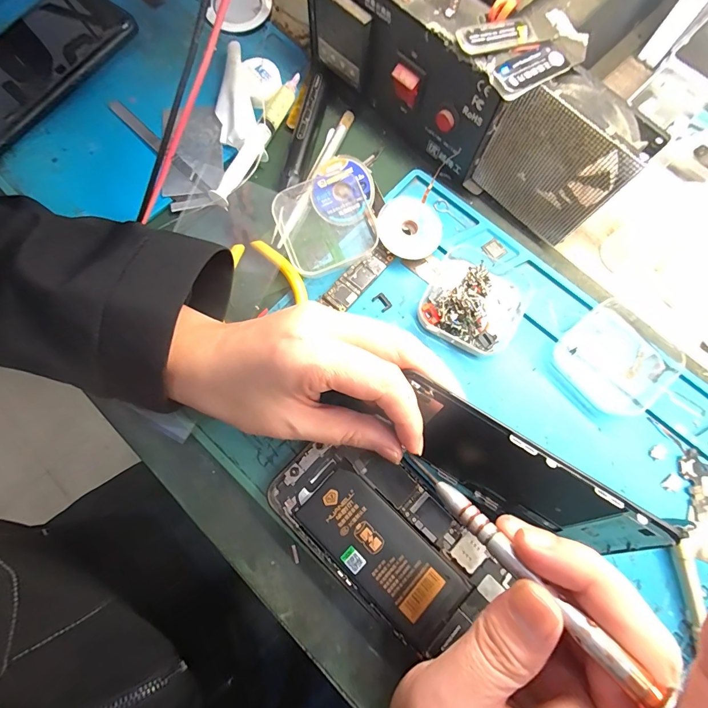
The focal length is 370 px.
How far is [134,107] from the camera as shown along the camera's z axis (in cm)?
29.9

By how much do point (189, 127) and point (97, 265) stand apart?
156mm

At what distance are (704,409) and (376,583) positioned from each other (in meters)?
0.238

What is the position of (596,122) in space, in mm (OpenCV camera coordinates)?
(125, -119, 189)

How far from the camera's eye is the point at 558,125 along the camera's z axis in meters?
0.201

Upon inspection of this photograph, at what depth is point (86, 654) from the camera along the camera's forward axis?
0.653 ft

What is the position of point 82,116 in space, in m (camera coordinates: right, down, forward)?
(-0.210, -0.184, 0.285)

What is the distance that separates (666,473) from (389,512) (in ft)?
0.578

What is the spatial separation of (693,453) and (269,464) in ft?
0.877

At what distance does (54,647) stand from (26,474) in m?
1.023

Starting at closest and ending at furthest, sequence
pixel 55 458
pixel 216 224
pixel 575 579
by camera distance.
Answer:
pixel 575 579
pixel 216 224
pixel 55 458

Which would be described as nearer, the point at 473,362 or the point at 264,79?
the point at 473,362

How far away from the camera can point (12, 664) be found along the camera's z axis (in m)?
0.175

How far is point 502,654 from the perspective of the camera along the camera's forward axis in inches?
5.10

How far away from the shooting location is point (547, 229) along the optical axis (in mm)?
258

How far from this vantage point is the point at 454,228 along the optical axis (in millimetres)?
271

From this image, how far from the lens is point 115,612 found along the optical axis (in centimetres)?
21.1

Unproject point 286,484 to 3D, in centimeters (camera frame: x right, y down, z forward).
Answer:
(-4.1, 7.9, 22.2)

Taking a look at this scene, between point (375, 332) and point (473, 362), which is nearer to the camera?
point (375, 332)

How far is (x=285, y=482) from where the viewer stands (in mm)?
222

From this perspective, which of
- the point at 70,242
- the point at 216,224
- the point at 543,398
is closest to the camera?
the point at 70,242

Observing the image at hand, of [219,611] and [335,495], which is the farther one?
[219,611]

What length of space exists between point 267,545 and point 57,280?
181 mm
